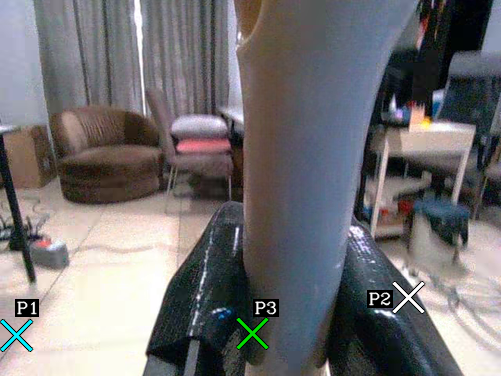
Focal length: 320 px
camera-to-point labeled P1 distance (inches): 40.4
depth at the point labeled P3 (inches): 2.6
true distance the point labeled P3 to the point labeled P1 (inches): 51.3
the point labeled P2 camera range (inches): 2.4
